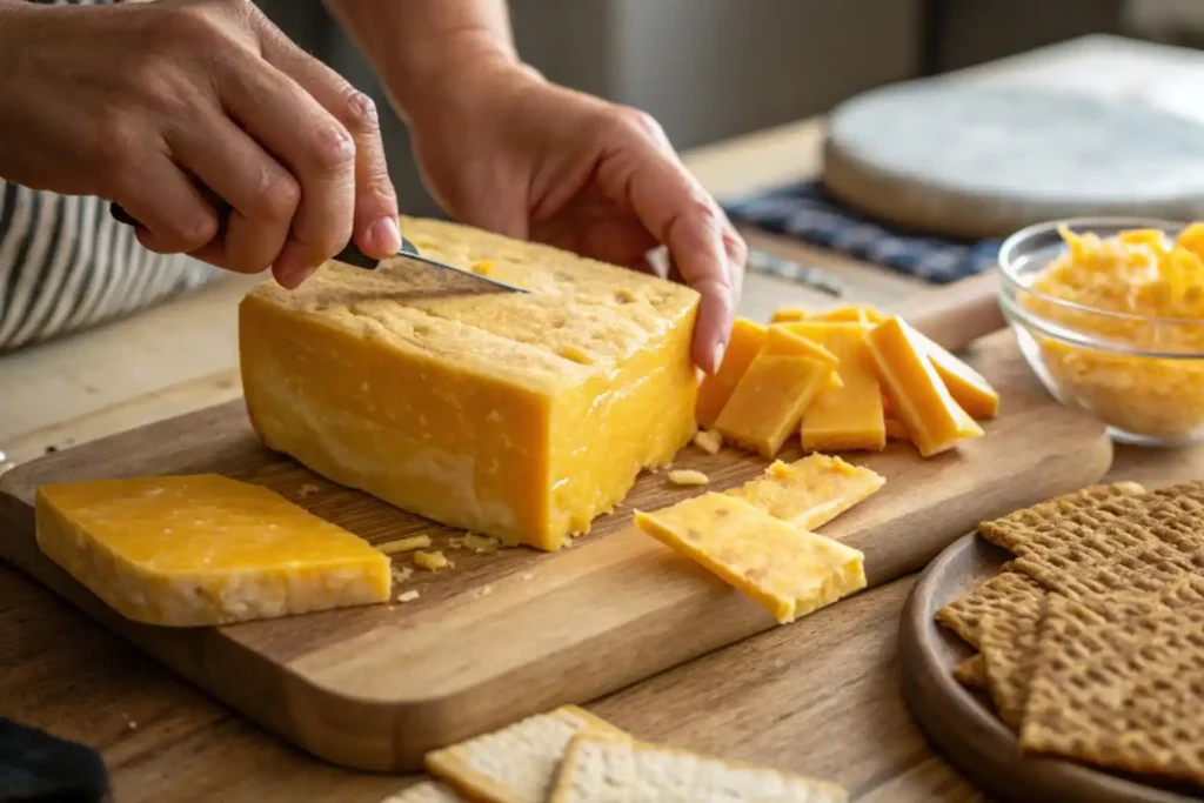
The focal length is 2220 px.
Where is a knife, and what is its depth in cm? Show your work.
Location: (372, 263)
Opposite edges: (108, 206), (523, 289)
Size in the image = √((523 - 108)² + (289 - 206)²) = 423 px
Actual size ≈ 17.0 cm
Distance = focal length × actual size / size in the image = 2220 × 17.0 / 423 = 89.2 cm
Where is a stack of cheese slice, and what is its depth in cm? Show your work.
Location: (842, 387)
Opposite edges: (704, 380), (998, 396)
Size in the image = √((998 - 704)² + (396 - 380)²) = 294 px
Actual size ≈ 12.1 cm
Distance = focal length × actual size / size in the image = 2220 × 12.1 / 294 = 91.4 cm
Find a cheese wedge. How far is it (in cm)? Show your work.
Location: (477, 381)
Opposite edges: (242, 366), (694, 395)
Size in the image = √((694 - 242)² + (395 - 366)²) = 453 px
Actual size ≈ 17.4 cm
Distance = focal length × actual size / size in the image = 2220 × 17.4 / 453 = 85.3 cm
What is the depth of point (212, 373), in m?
1.028
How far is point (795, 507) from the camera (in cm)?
84.3
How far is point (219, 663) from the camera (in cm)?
76.4
